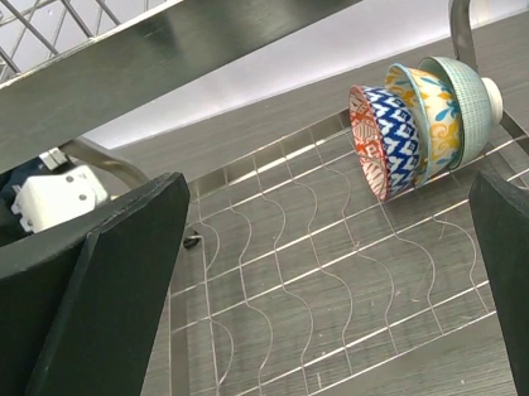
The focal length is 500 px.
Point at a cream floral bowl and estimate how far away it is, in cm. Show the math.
Position in the image: (432, 104)
Opposite edges: (415, 70), (443, 168)
Size in the image = sqrt((443 - 415)^2 + (168 - 70)^2) = 102 px
Actual size: about 9.3 cm
Distance = focal length * actual size / size in the image = 500 * 9.3 / 102 = 45.6 cm
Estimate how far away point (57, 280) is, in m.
0.083
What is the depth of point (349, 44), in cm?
75.2
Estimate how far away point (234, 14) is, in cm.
18.1
